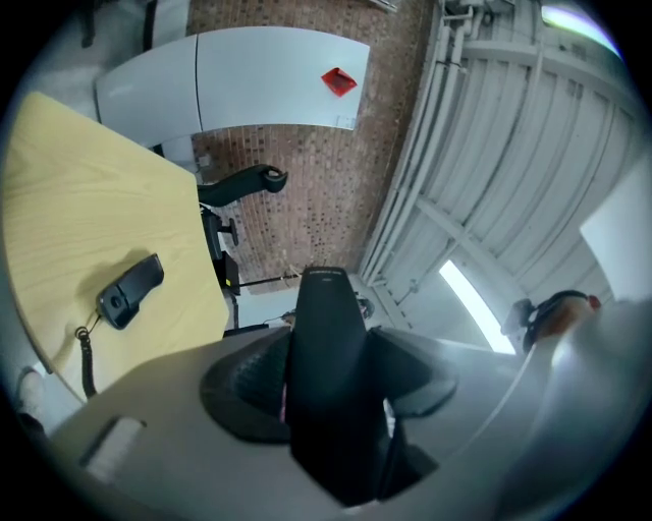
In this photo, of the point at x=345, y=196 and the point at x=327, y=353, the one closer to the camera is the point at x=327, y=353.
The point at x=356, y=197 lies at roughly 1.80 m from the camera.
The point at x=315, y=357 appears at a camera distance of 0.08 m.
